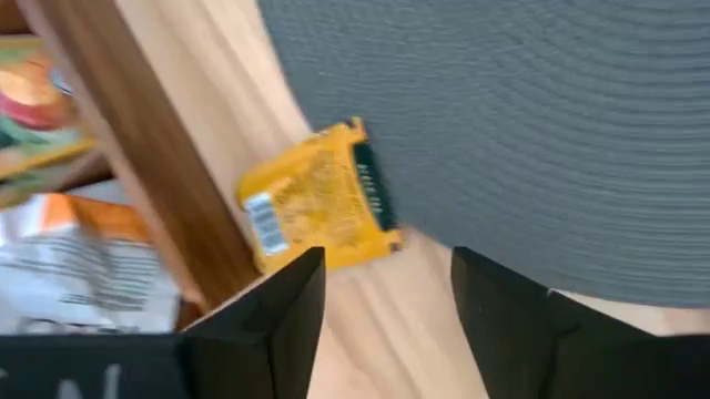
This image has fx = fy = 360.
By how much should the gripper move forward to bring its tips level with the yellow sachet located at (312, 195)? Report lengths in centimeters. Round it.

6

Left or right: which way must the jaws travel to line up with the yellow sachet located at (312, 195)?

left

